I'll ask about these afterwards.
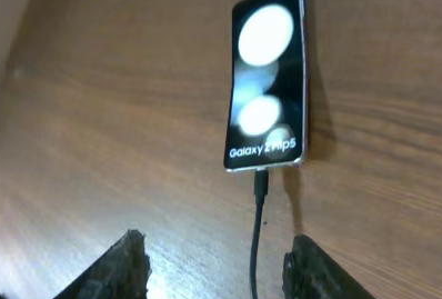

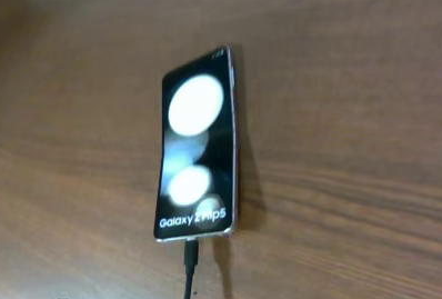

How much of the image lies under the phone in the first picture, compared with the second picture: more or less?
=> more
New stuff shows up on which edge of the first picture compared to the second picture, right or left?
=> left
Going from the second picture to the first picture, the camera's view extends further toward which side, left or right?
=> left
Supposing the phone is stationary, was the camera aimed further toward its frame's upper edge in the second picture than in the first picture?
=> yes
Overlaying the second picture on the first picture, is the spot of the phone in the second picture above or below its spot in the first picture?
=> below
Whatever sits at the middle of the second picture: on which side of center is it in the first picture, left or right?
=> right
